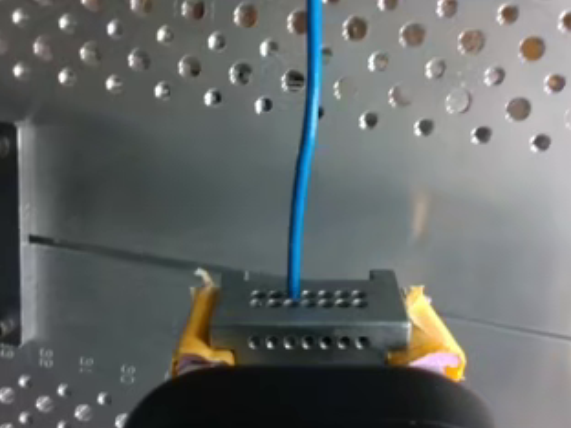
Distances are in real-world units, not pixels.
distance between pixel (377,117) and pixel (568,61): 6.5 centimetres
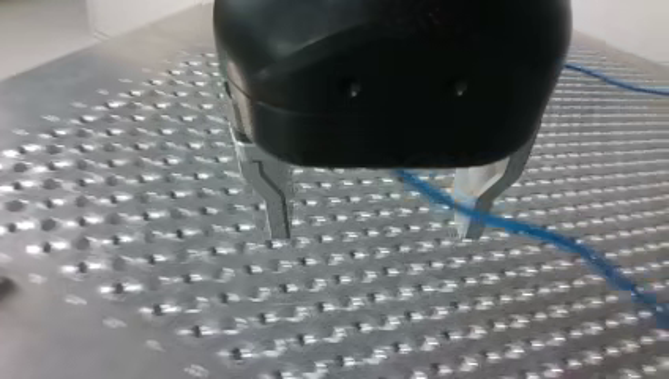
distance between pixel (630,114) and pixel (242,215): 43.1 centimetres
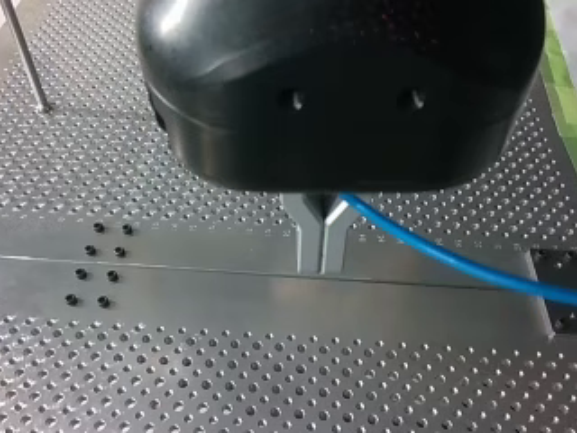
distance between pixel (520,215) and pixel (377,334): 22.9 centimetres
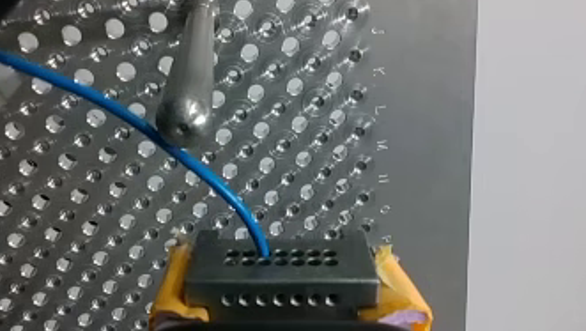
distance between pixel (496,319) and pixel (565,303): 16.3 centimetres
